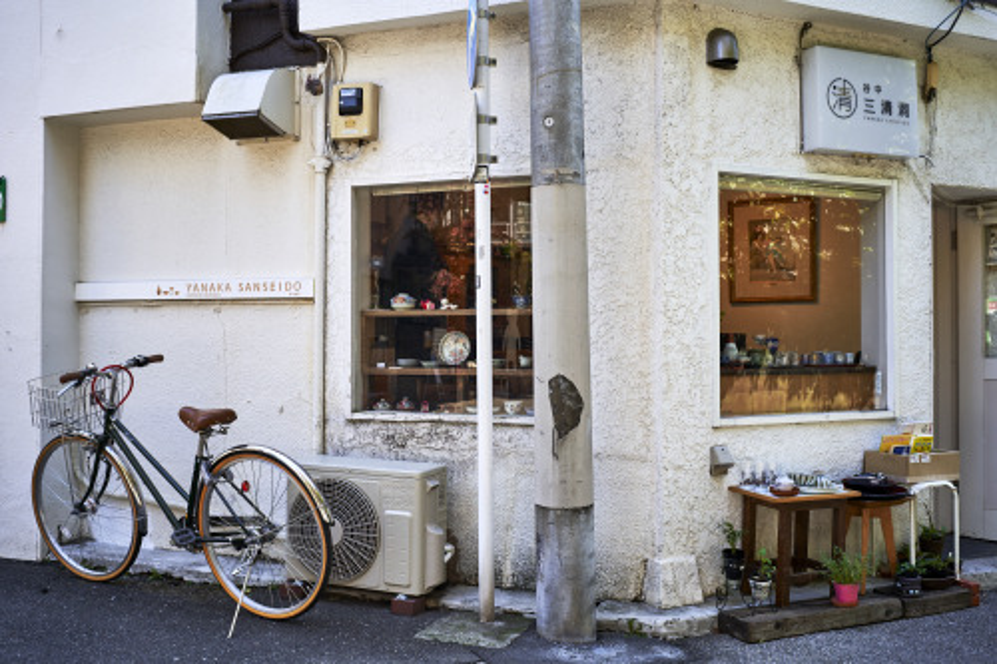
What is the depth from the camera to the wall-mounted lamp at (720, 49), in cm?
535.2
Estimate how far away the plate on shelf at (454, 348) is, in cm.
597.7
